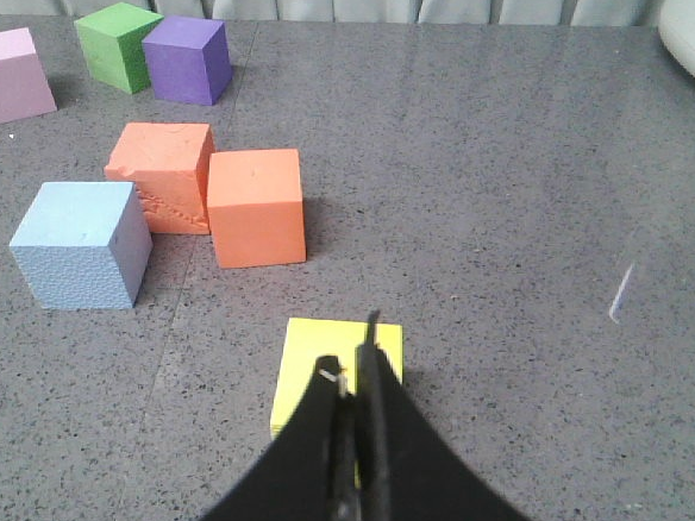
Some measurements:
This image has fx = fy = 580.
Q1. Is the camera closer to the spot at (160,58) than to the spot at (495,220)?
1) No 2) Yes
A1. 1

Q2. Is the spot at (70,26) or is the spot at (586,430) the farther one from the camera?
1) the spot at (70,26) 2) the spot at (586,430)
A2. 1

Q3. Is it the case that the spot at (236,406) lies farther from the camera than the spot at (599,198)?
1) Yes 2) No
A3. 2

